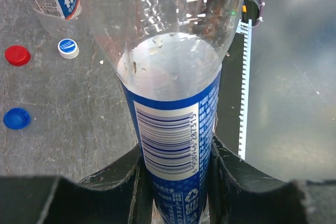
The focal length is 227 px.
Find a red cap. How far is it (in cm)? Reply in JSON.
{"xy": [17, 56], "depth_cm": 34.8}
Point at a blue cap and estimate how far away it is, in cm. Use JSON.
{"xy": [16, 118], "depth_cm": 32.3}
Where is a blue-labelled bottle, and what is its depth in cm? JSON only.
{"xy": [170, 135], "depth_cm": 7.9}
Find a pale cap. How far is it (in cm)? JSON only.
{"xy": [68, 47], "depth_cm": 37.0}
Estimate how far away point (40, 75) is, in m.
0.359
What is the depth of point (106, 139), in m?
0.357
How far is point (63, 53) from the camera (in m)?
0.367
